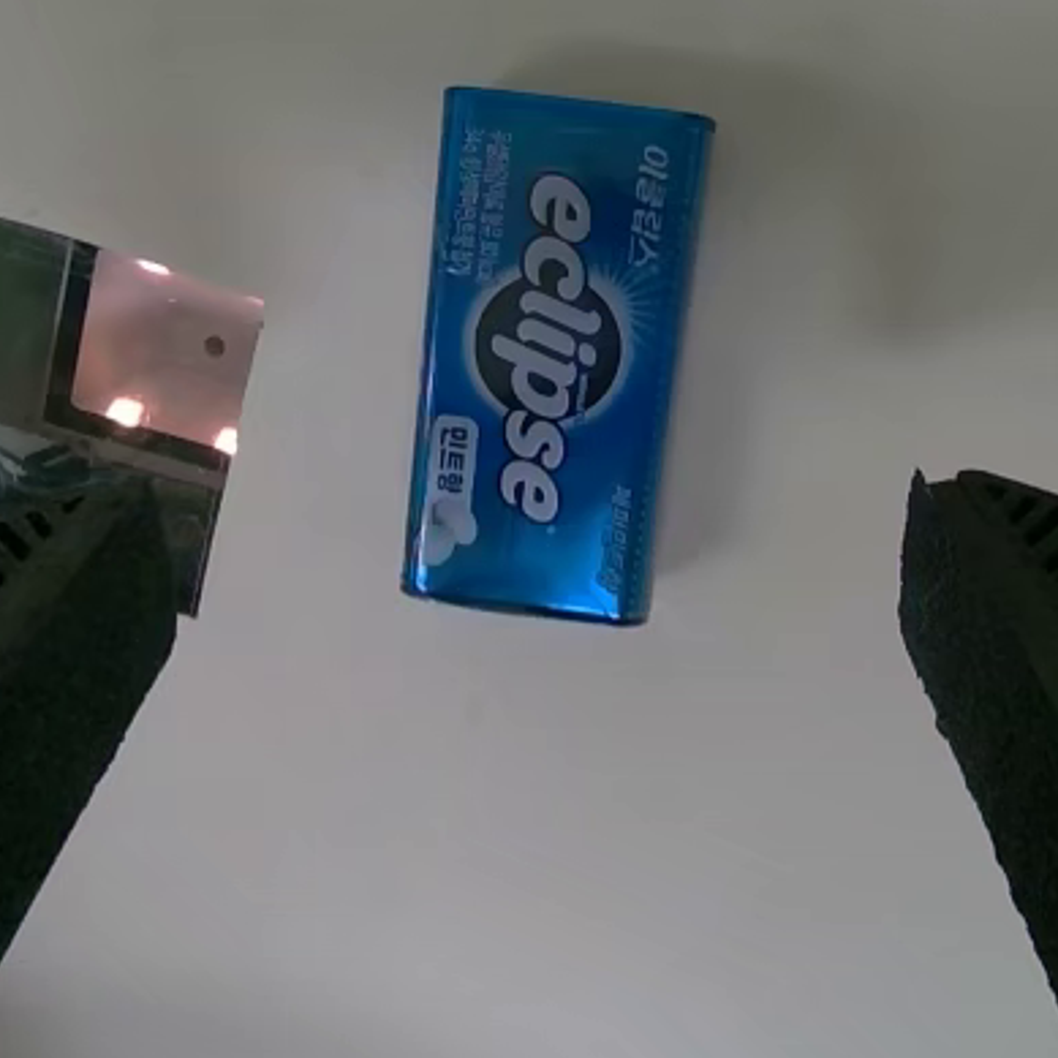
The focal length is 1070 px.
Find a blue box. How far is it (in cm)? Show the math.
Position in the image: (567, 194)
Endpoints: (519, 611), (581, 101)
Size in the image = √((581 - 519)² + (611 - 101)²) = 514 px
Physical size ≈ 7.5 cm
Depth = focal length · physical size / size in the image = 1070 · 7.5 / 514 = 15.6 cm
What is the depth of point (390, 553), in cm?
19.0
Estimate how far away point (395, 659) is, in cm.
19.3
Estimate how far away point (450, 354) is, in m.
0.157
